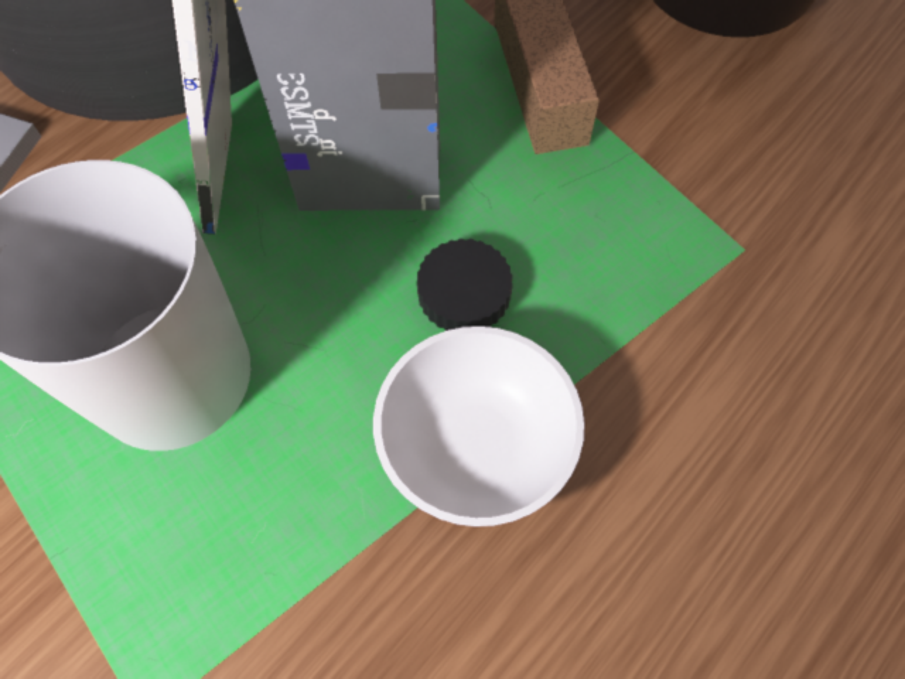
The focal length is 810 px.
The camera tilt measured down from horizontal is 64°.
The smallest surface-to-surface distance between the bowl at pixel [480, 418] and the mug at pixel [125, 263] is 6.2 cm.
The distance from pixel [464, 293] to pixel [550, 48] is 13.5 cm.
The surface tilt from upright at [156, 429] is 3°.
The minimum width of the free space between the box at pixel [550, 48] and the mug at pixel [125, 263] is 17.1 cm.
